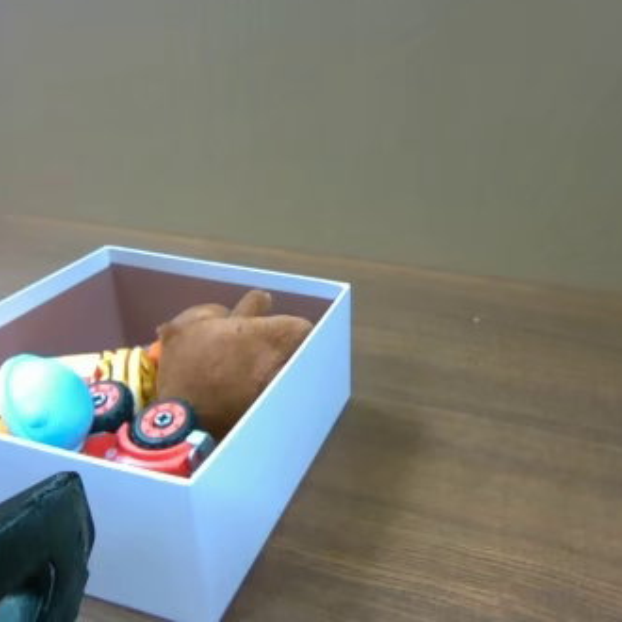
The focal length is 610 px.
Aligning the TCP with the plush at (223, 351) requires a shift to the left.
Seen from the wrist camera, the box at (181, 526) is offset from the fingertips by 8.9 cm to the left.
Measured along the approach axis, the fingertips are short of the plush at (223, 351) by 22.9 cm.
The along-axis distance from the fingertips to the wheel at (164, 425) works out to 17.7 cm.
